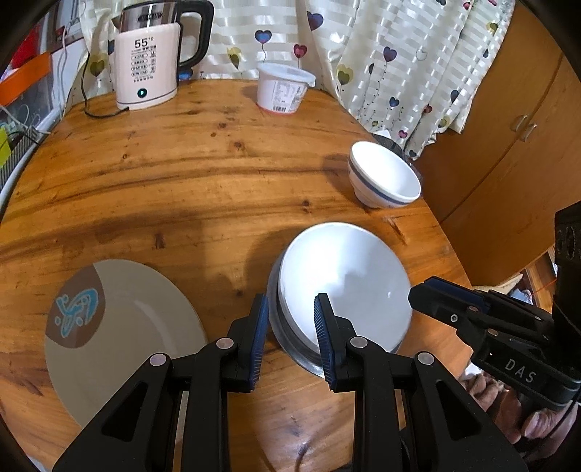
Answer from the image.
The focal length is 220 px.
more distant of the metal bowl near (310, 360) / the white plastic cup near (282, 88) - The white plastic cup
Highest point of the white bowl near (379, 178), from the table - 2.4 inches
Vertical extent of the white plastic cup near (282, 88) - 3.5 inches
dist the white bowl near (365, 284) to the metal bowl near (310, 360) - 3.0 inches
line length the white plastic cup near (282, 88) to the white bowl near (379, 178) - 9.5 inches
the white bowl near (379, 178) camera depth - 12.1 inches
